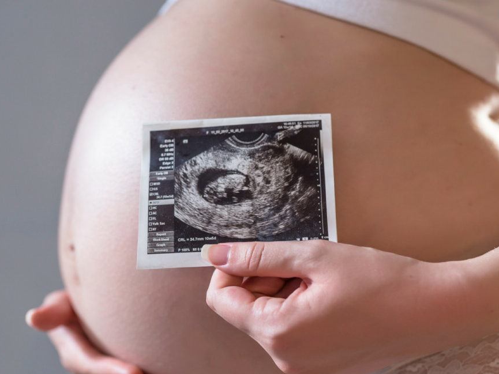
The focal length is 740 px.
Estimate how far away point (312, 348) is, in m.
0.344
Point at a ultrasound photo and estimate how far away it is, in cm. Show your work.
Position in the image: (234, 185)
Endpoints: (141, 207), (331, 161)
Size in the image = √((331 - 141)² + (207 - 161)²) = 195 px
Real size ≈ 10.3 cm
Depth = focal length · real size / size in the image = 740 · 10.3 / 195 = 39.1 cm
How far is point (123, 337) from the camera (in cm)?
42.5
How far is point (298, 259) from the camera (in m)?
0.347
